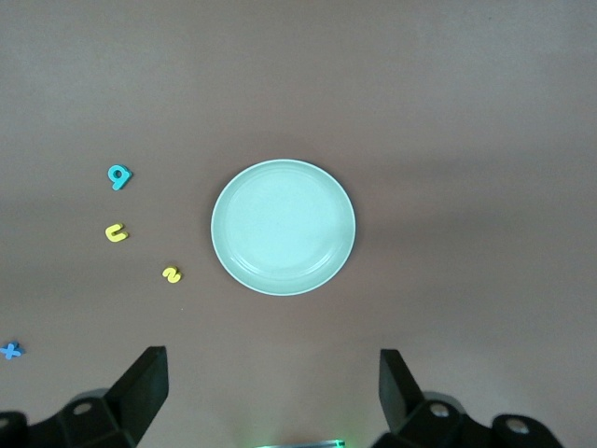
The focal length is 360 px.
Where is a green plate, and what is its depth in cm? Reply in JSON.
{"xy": [284, 227], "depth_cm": 51.9}
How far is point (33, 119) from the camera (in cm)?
45.5
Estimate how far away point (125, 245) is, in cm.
51.6
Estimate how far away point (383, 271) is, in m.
0.55
